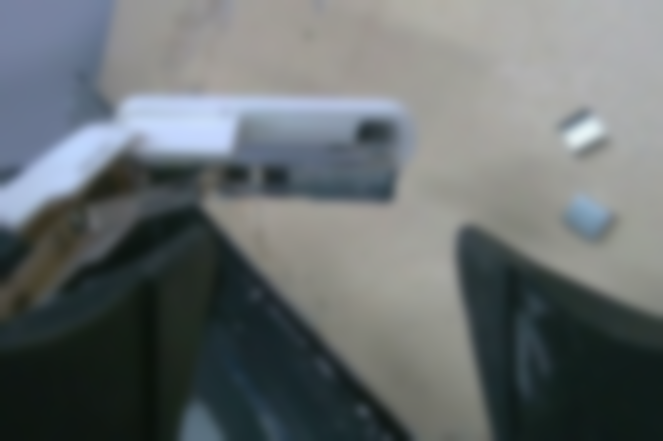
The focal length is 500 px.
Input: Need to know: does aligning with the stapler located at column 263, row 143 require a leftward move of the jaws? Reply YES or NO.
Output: YES
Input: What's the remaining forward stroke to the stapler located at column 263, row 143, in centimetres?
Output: About 3.2 centimeters, forward only.
